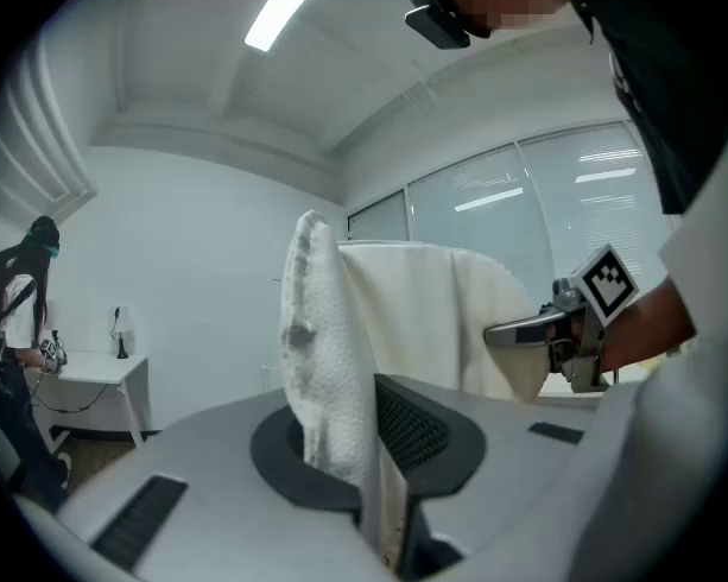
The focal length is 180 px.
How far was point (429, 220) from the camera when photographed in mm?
1680

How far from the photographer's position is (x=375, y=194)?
7.136 ft

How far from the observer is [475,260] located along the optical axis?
20.8 centimetres

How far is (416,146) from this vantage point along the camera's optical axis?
176.6 cm

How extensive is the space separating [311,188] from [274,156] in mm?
704

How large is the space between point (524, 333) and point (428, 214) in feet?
5.924

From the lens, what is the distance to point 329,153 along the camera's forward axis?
2.545 metres

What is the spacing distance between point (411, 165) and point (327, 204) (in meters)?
1.217

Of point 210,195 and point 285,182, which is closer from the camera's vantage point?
point 210,195

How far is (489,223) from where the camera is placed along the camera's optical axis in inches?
51.01

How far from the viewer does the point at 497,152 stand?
117.5 centimetres

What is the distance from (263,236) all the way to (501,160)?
244.4 cm

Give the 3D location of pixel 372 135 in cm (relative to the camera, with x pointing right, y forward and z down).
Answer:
(13.3, 224.4, -239.8)

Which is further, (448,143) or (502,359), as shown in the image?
(448,143)

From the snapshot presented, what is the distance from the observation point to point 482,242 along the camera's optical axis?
4.409 feet

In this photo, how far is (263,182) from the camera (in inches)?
66.30

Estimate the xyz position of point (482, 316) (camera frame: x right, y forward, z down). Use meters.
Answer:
(0.135, 0.182, 0.029)

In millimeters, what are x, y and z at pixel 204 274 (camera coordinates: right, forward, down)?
(-1413, 1279, -136)

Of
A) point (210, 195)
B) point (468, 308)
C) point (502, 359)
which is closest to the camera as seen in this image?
point (502, 359)

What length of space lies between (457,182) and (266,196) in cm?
202.2

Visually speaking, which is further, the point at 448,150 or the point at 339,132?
the point at 339,132

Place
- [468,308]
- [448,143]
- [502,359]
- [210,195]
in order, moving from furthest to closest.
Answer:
[448,143], [210,195], [468,308], [502,359]

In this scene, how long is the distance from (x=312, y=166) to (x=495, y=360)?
317.0 cm
